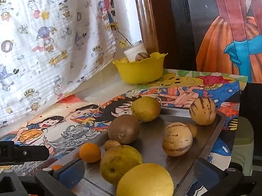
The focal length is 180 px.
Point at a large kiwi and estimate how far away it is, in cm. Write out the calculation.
Location: (124, 129)
Opposite edges: (111, 122), (138, 134)
Span in the image = √((138 − 111)² + (134 − 122)²) = 30 px
Actual span ≈ 5.2 cm
Depth = focal length × actual span ÷ span in the image = 180 × 5.2 ÷ 30 = 31.2 cm
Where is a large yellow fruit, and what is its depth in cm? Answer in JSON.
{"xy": [145, 188], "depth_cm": 15.6}
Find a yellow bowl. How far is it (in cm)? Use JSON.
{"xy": [141, 70], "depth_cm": 61.0}
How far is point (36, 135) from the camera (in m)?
0.396
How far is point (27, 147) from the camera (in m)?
0.158
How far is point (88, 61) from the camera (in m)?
0.596
